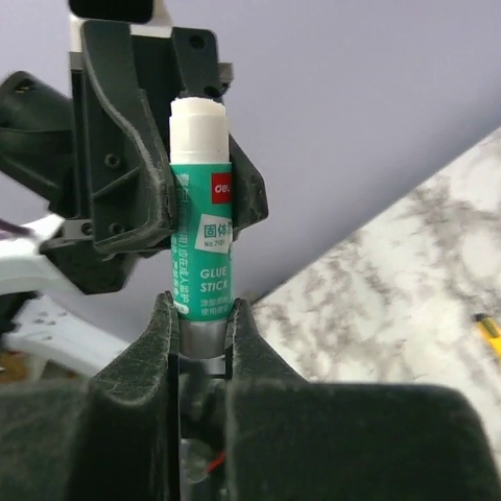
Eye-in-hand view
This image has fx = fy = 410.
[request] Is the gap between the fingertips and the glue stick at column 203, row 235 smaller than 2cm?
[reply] no
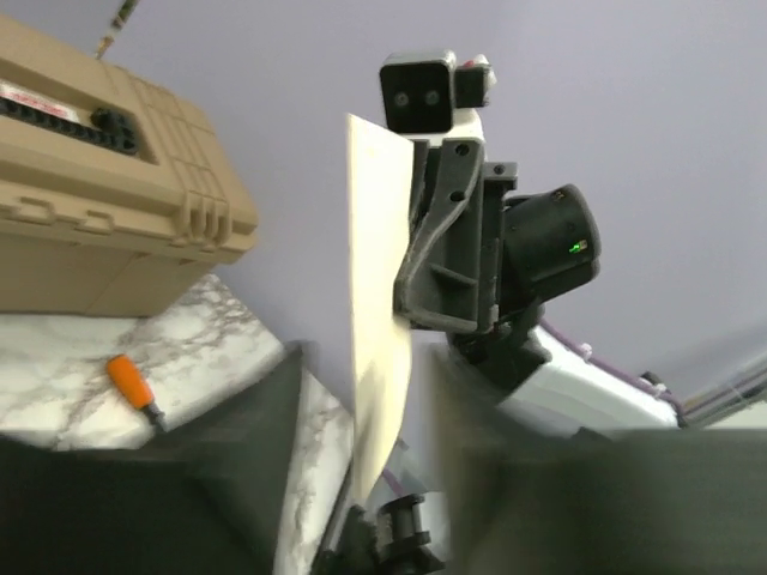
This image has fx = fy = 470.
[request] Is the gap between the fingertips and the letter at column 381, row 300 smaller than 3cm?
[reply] yes
